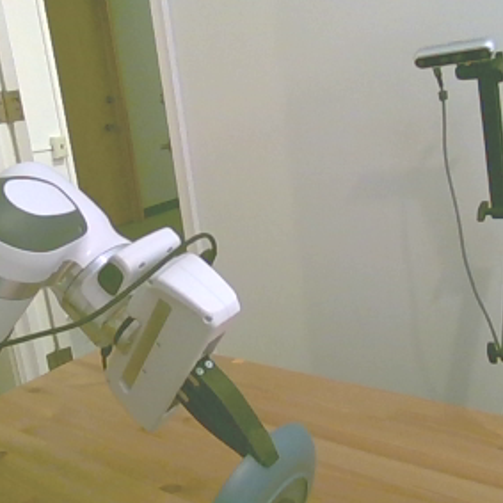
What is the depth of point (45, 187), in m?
0.58
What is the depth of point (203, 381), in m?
0.58
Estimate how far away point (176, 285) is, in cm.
54.1
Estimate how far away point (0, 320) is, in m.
0.57
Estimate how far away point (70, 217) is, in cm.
57.5
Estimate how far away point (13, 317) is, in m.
0.58
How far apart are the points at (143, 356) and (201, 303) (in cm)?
11.2
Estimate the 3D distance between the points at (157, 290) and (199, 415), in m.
0.12
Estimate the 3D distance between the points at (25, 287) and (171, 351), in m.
0.13
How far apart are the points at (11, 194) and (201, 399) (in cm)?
23.0
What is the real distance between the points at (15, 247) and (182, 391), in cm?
19.2
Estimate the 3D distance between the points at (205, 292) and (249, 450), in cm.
14.3
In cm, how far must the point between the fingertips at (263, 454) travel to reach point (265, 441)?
1.2
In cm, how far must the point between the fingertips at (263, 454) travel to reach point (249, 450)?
1.5
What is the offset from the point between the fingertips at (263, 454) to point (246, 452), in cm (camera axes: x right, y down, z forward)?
-1.5, -0.2, -0.3
